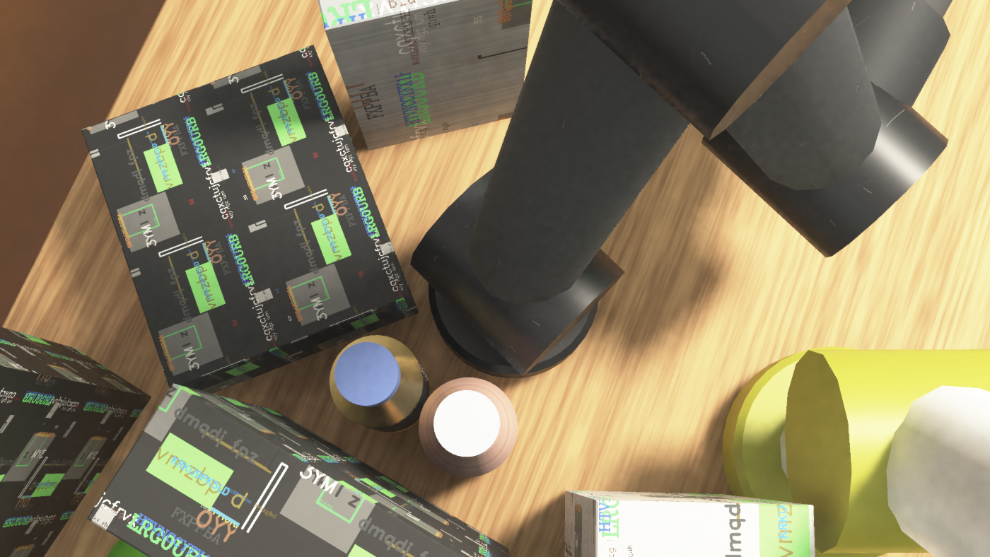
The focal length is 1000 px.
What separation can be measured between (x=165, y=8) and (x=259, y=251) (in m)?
0.201

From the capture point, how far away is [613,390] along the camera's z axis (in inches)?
23.57

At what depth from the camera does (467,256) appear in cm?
48.6

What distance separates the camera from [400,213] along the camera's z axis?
0.617m

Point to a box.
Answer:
(247, 223)

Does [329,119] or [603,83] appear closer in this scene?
[603,83]

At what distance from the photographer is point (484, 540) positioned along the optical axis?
53.3cm

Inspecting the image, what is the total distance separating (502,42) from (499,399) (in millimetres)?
182

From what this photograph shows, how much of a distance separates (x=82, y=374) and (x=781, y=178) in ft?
1.182

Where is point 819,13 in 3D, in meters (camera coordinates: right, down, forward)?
(0.076, -0.062, 0.234)

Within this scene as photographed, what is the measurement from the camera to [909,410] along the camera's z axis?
16.41 inches

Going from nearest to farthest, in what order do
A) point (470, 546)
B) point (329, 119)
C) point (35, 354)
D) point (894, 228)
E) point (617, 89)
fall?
point (617, 89) → point (470, 546) → point (35, 354) → point (329, 119) → point (894, 228)

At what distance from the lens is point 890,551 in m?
0.444

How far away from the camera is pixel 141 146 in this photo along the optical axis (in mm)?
559

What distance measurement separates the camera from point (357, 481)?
44.3cm

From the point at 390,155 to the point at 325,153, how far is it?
2.82 inches

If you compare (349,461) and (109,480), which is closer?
(349,461)

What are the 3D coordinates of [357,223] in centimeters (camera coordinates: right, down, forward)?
(-7.6, -3.1, 55.2)
